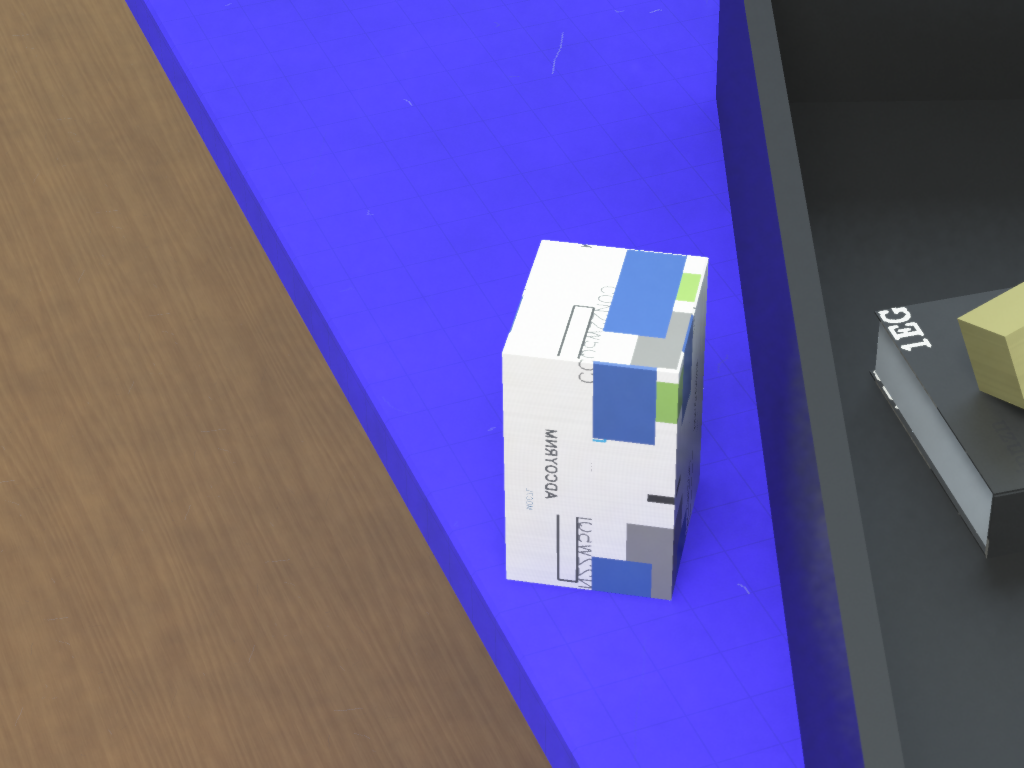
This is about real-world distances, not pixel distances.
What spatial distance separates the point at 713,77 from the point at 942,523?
35.9cm

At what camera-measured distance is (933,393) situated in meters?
1.057

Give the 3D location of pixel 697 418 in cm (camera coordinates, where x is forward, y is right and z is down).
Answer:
(103.2, 7.3, 1.4)

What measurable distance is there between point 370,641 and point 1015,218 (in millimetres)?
1120

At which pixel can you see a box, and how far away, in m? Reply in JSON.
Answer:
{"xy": [604, 418], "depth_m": 0.964}

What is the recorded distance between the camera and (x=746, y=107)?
44.81 inches

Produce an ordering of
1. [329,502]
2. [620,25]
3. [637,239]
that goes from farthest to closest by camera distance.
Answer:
[329,502] → [620,25] → [637,239]

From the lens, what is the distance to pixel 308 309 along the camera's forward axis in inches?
47.03

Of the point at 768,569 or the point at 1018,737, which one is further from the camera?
the point at 768,569

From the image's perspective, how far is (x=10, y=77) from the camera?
9.810 ft

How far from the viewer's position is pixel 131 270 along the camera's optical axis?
105.51 inches

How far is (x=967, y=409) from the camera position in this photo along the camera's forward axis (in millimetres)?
1048

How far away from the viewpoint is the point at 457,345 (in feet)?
3.762

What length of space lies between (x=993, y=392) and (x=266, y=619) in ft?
4.239

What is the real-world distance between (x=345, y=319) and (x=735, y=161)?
19.5 centimetres

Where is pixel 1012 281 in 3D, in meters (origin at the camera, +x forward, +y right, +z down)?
(1.175, 0.225, -0.046)

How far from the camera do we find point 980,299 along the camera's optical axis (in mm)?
1108
